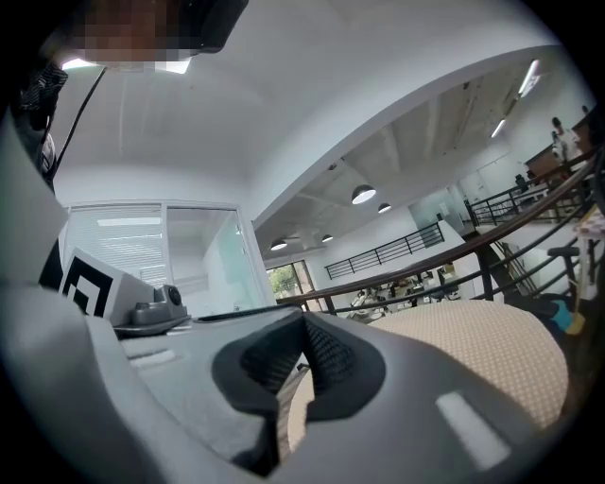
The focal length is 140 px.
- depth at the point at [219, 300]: 57.6 in
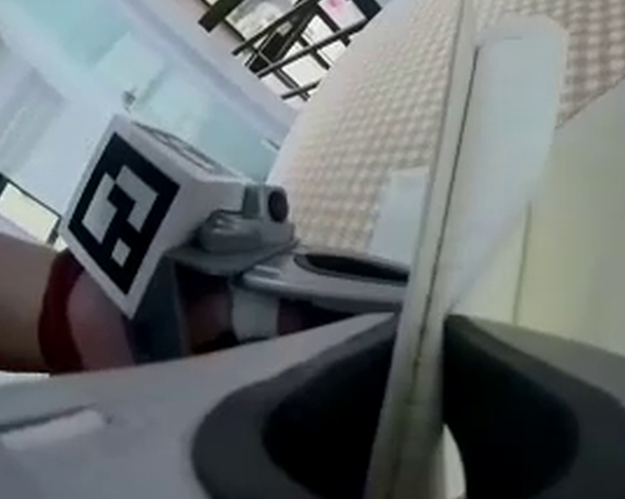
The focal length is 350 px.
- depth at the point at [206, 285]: 6.2 in
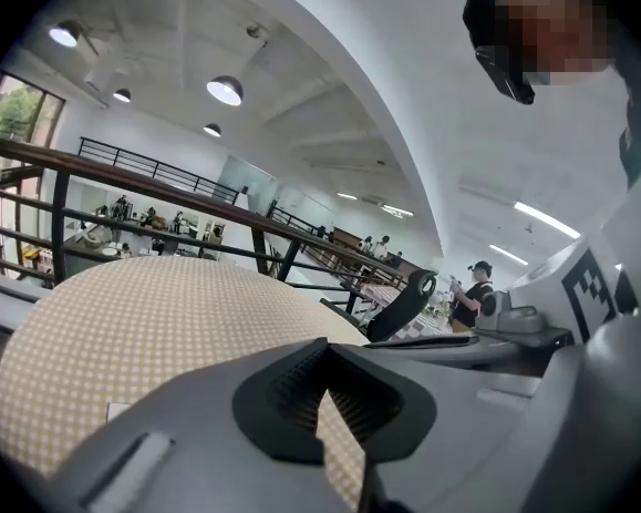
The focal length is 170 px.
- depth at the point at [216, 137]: 202.2 in
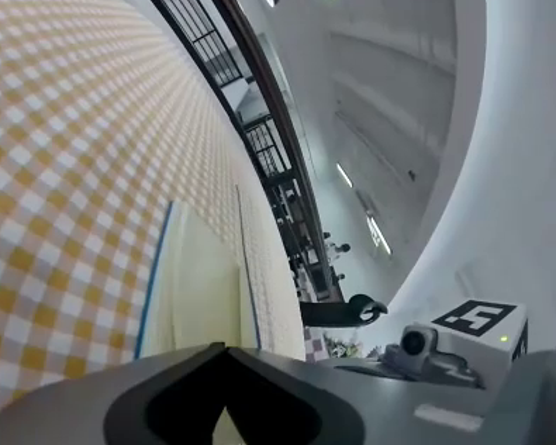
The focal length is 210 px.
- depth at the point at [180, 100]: 13.3 in
